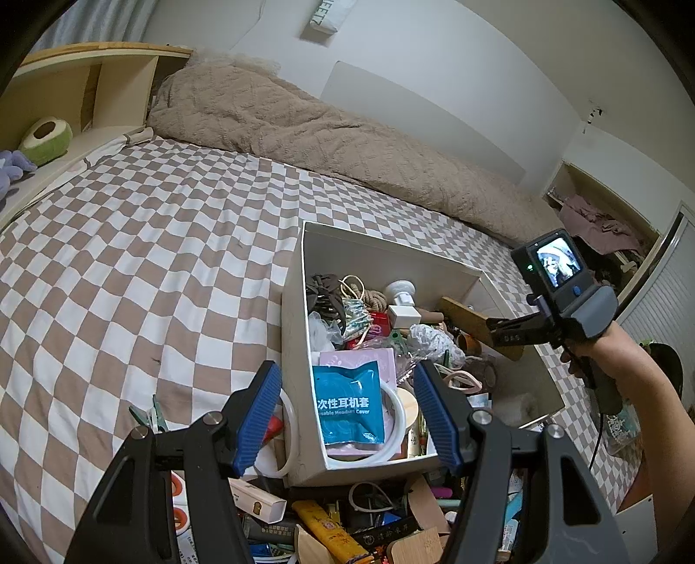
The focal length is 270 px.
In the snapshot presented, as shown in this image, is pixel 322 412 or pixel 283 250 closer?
pixel 322 412

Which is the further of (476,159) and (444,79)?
(476,159)

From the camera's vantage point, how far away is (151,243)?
310 mm

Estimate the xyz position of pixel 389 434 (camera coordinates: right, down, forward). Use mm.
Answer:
(35, 104, 182)

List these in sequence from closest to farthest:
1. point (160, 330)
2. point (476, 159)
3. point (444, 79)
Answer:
point (160, 330), point (444, 79), point (476, 159)

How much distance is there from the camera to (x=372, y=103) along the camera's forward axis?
877mm

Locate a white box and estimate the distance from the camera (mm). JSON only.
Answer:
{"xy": [373, 251], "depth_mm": 345}

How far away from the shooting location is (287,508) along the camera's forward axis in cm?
16.2

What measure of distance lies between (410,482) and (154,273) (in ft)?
1.229

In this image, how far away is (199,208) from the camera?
40.8 centimetres

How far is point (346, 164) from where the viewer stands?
77.4 centimetres

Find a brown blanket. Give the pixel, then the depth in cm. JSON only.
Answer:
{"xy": [303, 126], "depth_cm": 71.4}

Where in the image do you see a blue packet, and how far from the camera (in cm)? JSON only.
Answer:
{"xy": [347, 403], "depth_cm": 18.5}

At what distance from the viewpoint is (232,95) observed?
0.571m

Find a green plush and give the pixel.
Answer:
(44, 139)

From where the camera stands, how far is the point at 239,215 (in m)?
0.446

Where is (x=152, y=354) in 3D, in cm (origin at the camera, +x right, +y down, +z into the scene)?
(-19.5, 5.8, 21.6)

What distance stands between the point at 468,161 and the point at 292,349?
1.297 metres

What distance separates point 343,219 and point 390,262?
25.9 centimetres

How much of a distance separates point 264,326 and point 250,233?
198mm

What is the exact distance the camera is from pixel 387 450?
0.170 m
